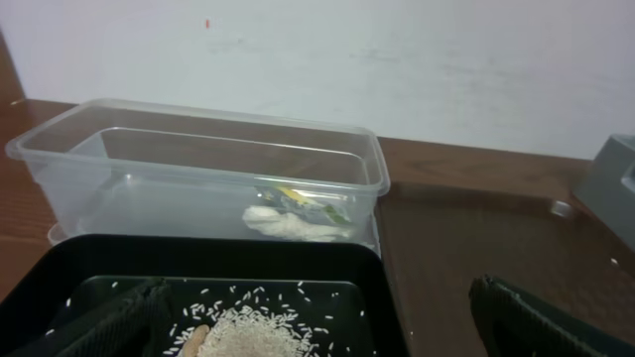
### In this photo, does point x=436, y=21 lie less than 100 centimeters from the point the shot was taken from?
Yes.

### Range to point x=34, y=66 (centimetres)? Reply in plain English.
Estimated at 56.2 centimeters.

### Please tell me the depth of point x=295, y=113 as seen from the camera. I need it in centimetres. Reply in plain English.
Maybe 59.5 centimeters.

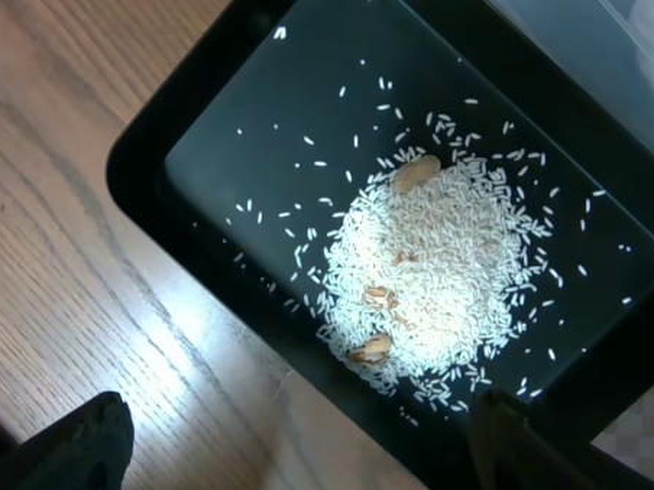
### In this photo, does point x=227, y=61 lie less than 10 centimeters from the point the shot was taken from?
No.

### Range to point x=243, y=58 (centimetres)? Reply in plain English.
Estimated at 25.5 centimeters.

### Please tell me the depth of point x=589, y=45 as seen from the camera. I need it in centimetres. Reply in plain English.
Maybe 24.5 centimeters.

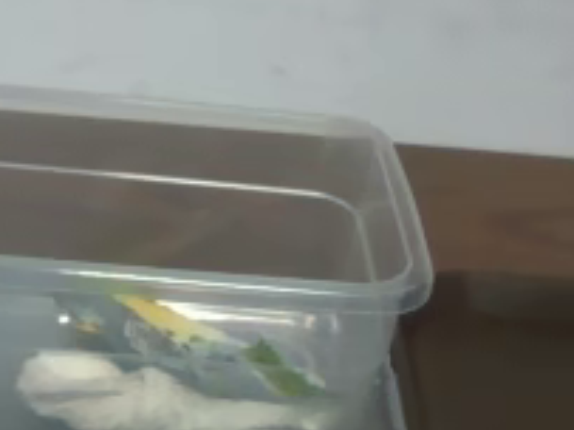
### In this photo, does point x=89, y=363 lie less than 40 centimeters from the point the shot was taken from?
Yes.

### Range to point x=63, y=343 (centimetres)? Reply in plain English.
Estimated at 28.5 centimeters.

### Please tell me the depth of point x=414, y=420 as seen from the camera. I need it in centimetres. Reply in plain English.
Maybe 36.5 centimeters.

